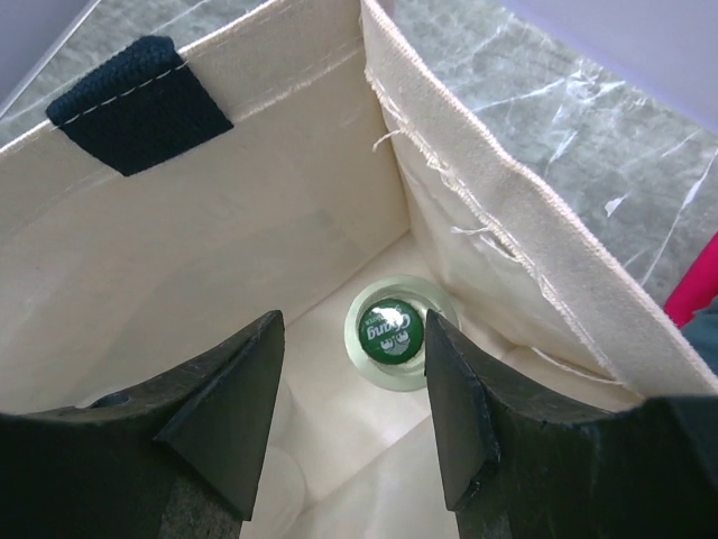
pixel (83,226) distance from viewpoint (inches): 5.7
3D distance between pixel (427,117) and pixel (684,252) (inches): 12.1
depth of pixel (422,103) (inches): 4.2
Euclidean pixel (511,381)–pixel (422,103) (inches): 2.6
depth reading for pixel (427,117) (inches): 4.3
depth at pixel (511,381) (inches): 3.4
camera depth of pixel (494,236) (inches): 4.6
